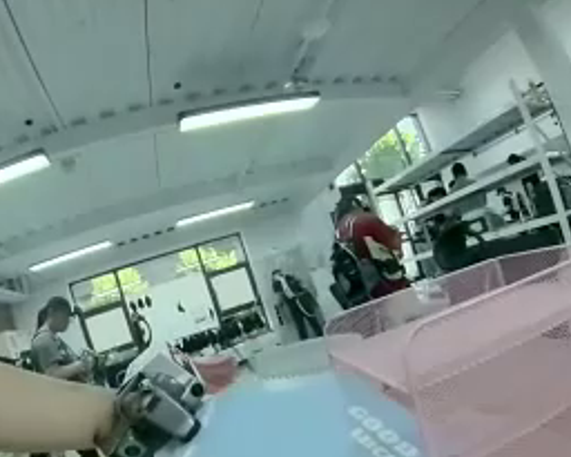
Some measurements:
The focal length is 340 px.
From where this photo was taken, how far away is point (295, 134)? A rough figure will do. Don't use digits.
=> four hundred twenty centimetres
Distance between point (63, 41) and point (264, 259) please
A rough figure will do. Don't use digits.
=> three hundred eighty-four centimetres
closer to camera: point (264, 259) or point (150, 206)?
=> point (150, 206)
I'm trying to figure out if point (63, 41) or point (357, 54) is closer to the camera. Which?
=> point (63, 41)
